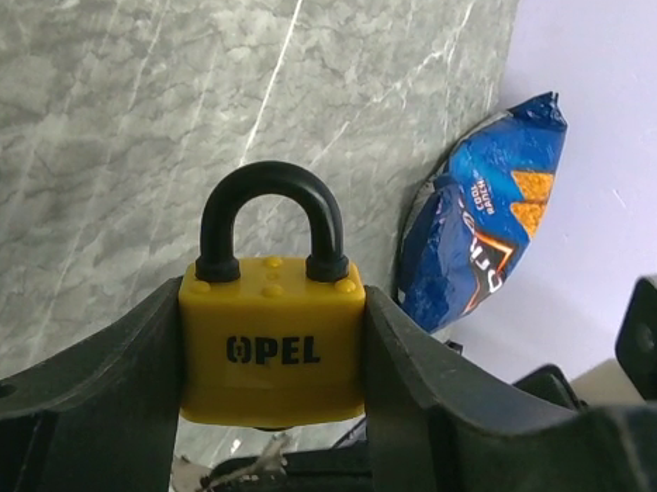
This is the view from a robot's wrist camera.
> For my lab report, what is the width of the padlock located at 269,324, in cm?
Roughly 4.2 cm.
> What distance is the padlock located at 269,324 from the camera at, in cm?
Roughly 12.3 cm.
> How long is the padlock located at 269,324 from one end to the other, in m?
Roughly 0.062 m.
